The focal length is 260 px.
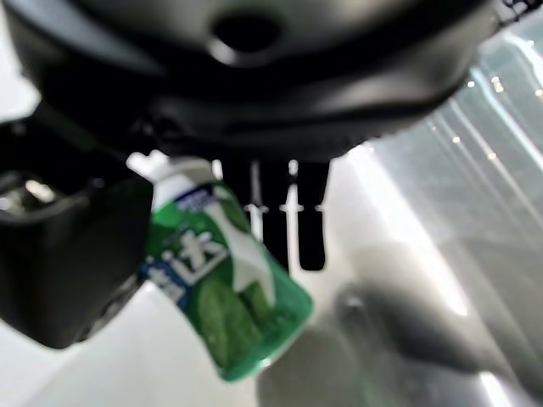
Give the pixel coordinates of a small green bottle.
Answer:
[225, 292]

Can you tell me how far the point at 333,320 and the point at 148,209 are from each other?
12.8 centimetres

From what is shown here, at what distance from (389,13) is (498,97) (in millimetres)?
276

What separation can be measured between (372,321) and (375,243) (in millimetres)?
56

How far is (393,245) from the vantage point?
0.583 feet

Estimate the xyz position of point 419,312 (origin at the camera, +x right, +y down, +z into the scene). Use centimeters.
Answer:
(8.6, 5.8, 14.8)

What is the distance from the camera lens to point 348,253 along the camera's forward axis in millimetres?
185

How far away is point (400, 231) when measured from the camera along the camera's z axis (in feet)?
0.604

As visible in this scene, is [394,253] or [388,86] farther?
[394,253]

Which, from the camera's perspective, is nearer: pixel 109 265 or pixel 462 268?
pixel 109 265

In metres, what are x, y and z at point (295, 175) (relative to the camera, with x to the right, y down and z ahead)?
(0.011, -0.017, 0.116)

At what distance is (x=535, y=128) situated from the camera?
0.602 ft

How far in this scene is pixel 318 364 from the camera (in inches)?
5.51

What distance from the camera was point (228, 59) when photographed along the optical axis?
47 mm

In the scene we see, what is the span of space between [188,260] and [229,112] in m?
0.051

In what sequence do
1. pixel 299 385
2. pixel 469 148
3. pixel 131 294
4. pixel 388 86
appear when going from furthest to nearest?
1. pixel 469 148
2. pixel 299 385
3. pixel 131 294
4. pixel 388 86

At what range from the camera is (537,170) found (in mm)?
169

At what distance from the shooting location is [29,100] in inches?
11.56
